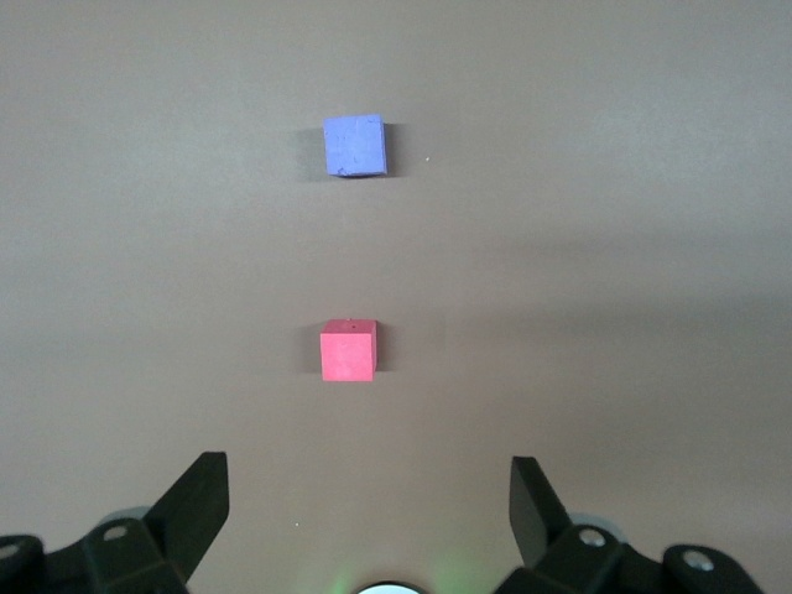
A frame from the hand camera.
Measured from the fingertips, the purple cube at (353, 136) is 413 millimetres away.
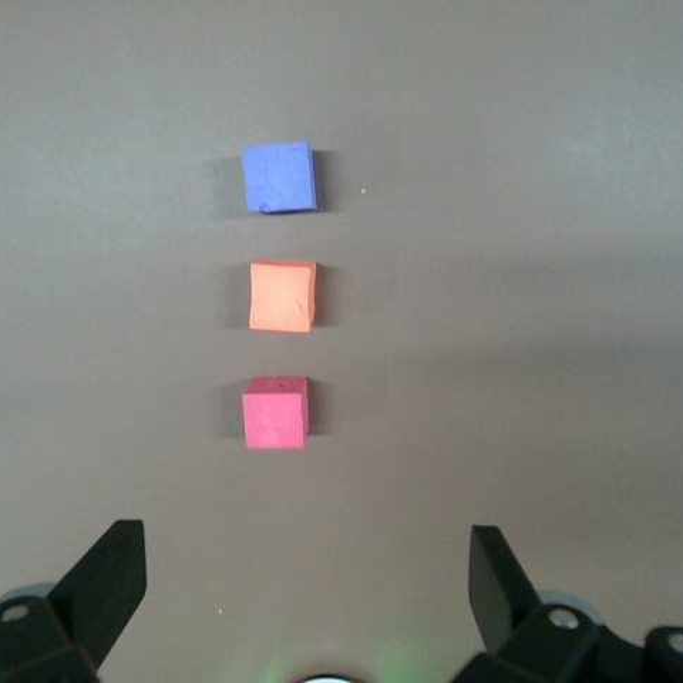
Measured from the fingertips, the purple cube at (279, 184) is 402 millimetres away.
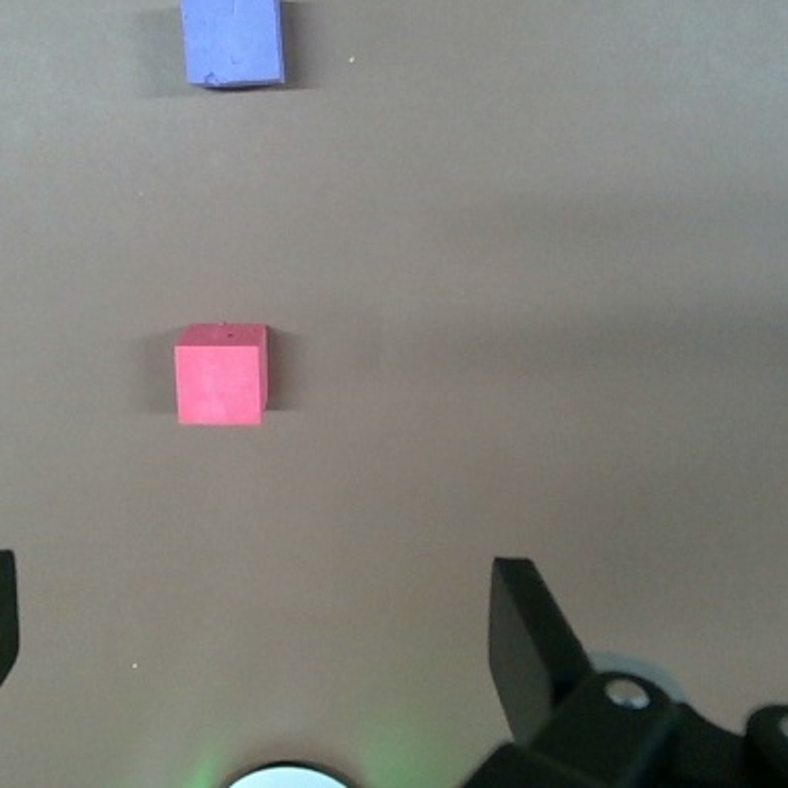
Measured from the fingertips, the pinkish-red cube at (218, 357) is 401 millimetres away.
